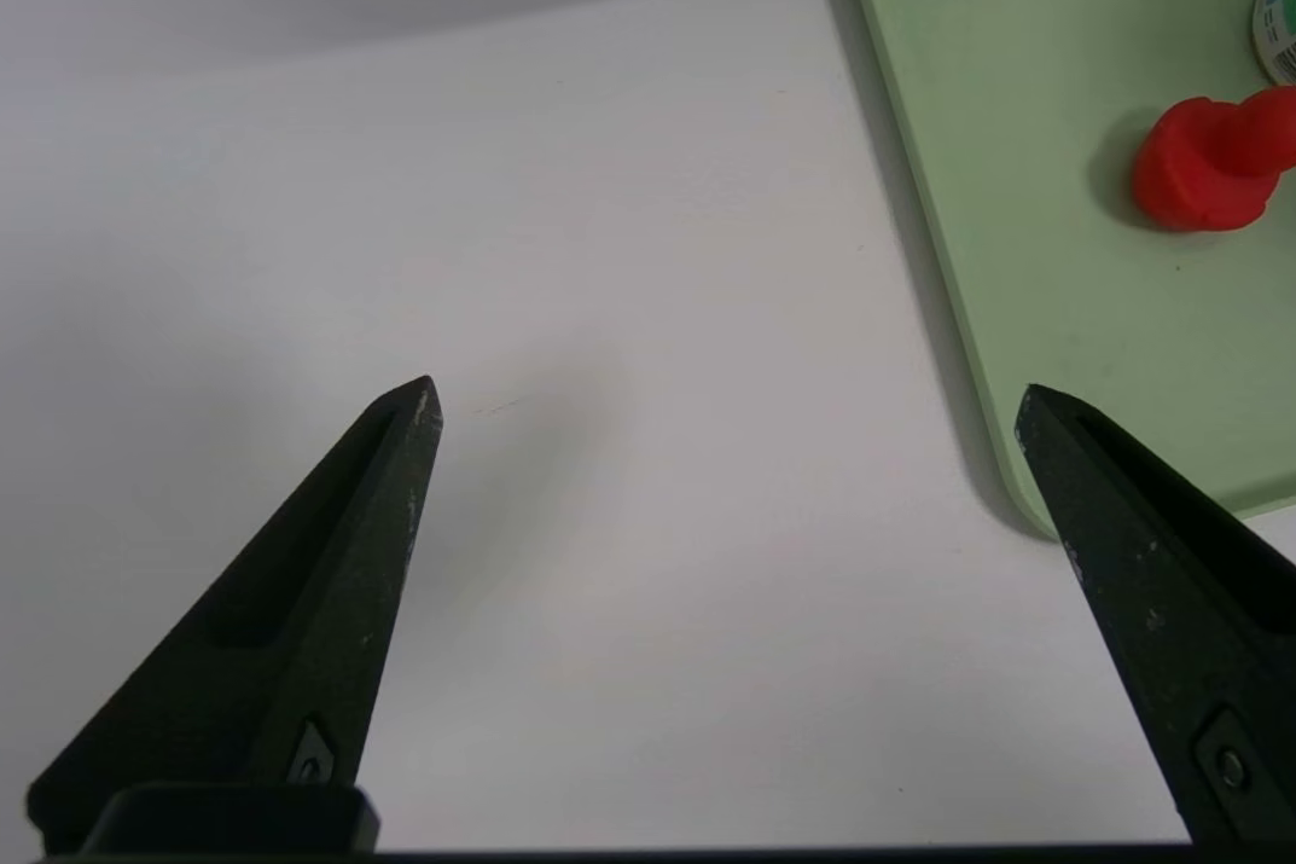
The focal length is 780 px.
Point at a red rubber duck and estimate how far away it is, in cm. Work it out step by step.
Pixel: (1218, 152)
Endpoints: (1222, 101), (1240, 227)
Apparent span = sqrt((1240 - 1222)^2 + (227 - 101)^2) = 127 px
Actual span ≈ 4.1 cm
Distance from the camera = focal length * actual span / apparent span = 780 * 4.1 / 127 = 25.2 cm
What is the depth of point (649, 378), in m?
0.249
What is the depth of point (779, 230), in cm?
25.9
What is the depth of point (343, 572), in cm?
8.2
